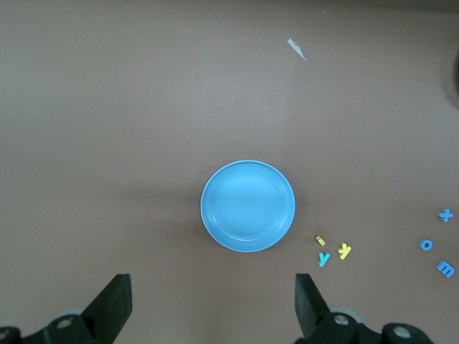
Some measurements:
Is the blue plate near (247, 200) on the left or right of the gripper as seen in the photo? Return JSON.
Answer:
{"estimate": "right"}
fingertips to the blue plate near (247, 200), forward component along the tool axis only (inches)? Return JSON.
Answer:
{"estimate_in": 17.1}
